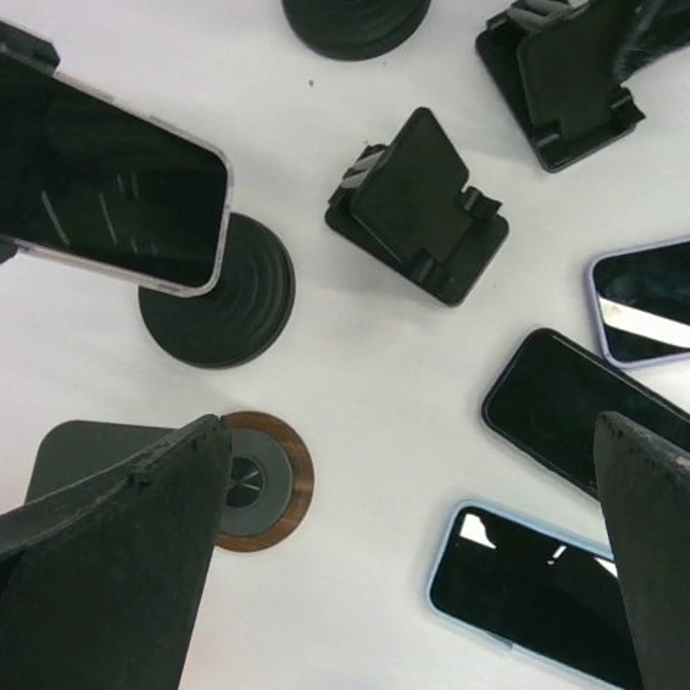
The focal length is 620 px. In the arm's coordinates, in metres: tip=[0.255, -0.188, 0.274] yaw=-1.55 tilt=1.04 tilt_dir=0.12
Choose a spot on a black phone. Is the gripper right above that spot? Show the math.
Black phone: at (523, 582)
Spot straight below the gripper: (484, 433)
Gap right in the image ≈ 0.022 m
Gap up in the image ≈ -0.091 m
Image right, in the arm's axes = (cos(yaw), sin(yaw)) = (cos(-1.55), sin(-1.55)) = (0.021, -1.000)
Image up, in the arm's axes = (-sin(yaw), cos(yaw)) = (1.000, 0.021)
Move = gap right × image right + gap up × image up = 0.022 × (0.021, -1.000) + (-0.091) × (1.000, 0.021) = (-0.091, -0.024) m
Target = tip + move = (0.255, -0.188) + (-0.091, -0.024) = (0.164, -0.212) m
Distance to move = √((-0.091)² + (-0.024)²) = 0.094 m
Lined up (within 0.02 m)? 0.094 ≥ 0.02, so no
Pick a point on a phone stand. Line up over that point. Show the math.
Phone stand: at (351, 29)
Spot straight below the gripper: (484, 433)
Gap right in the image ≈ -0.085 m
Gap up in the image ≈ 0.285 m
Image right, in the arm's axes = (cos(yaw), sin(yaw)) = (cos(-1.55), sin(-1.55)) = (0.021, -1.000)
Image up, in the arm's axes = (-sin(yaw), cos(yaw)) = (1.000, 0.021)
Move = gap right × image right + gap up × image up = -0.085 × (0.021, -1.000) + 0.285 × (1.000, 0.021) = (0.283, 0.091) m
Target = tip + move = (0.255, -0.188) + (0.283, 0.091) = (0.538, -0.097) m
Distance to move = √(0.283² + 0.091²) = 0.297 m
Lined up before moving (within 0.02 m)? 0.297 ≥ 0.02, so no
